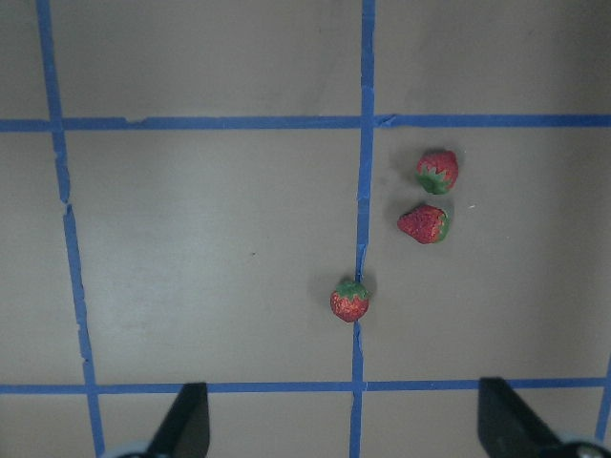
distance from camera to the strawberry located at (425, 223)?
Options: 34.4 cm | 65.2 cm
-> 34.4 cm
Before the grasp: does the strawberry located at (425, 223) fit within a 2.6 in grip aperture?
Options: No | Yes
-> Yes
